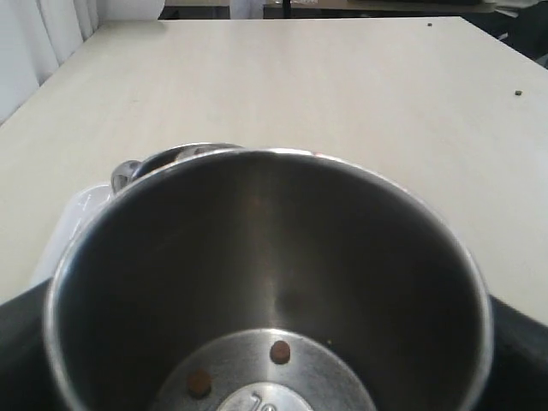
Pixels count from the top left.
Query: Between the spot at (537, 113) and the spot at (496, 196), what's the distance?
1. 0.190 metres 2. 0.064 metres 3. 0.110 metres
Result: 1. 0.190 metres
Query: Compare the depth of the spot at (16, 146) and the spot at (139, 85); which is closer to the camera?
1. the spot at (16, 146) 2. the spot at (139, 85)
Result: 1. the spot at (16, 146)
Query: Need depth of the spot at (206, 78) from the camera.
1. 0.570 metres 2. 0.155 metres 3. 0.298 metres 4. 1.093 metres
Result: 1. 0.570 metres
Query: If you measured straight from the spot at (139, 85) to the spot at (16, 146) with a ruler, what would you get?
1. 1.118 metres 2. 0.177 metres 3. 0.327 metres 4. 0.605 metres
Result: 2. 0.177 metres
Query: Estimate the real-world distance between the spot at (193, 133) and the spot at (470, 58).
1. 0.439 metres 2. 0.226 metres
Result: 1. 0.439 metres
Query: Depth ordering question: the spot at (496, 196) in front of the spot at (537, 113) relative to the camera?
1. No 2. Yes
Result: 2. Yes
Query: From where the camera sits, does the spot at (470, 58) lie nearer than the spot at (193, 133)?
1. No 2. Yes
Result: 1. No
